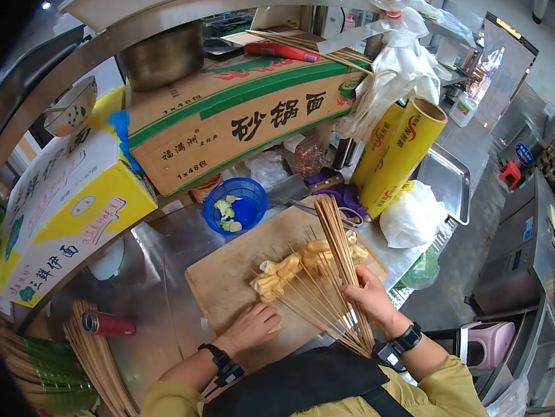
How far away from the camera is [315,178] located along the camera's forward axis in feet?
2.16

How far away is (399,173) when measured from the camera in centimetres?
43.7

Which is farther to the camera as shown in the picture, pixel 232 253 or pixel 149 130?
pixel 232 253

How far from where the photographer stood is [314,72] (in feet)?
1.00

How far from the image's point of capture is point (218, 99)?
0.26 m

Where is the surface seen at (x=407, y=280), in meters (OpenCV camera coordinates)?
(0.755, 0.423, 1.056)

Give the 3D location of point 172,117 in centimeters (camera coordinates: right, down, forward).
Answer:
(-14.3, -12.0, 24.8)

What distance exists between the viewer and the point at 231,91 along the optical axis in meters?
0.27

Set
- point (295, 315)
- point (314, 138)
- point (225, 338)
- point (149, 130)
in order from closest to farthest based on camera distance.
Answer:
point (149, 130) → point (225, 338) → point (295, 315) → point (314, 138)

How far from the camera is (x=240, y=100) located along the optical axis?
0.27 metres

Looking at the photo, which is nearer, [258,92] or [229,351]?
[258,92]

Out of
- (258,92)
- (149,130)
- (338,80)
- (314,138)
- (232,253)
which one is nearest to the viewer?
(149,130)

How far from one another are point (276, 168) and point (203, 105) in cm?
45.6

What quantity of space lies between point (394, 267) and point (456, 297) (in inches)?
56.52

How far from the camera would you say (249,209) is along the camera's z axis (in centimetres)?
64.5

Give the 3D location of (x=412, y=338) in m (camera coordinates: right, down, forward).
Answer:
(0.221, 0.220, 0.261)

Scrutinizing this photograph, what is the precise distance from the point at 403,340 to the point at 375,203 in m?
0.38

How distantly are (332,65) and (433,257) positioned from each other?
4.242 feet

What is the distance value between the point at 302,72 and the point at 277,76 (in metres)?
0.04

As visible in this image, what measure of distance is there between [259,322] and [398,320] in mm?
290

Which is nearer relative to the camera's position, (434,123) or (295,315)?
(434,123)

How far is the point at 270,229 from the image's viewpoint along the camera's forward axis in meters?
0.59

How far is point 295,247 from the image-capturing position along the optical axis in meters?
0.59
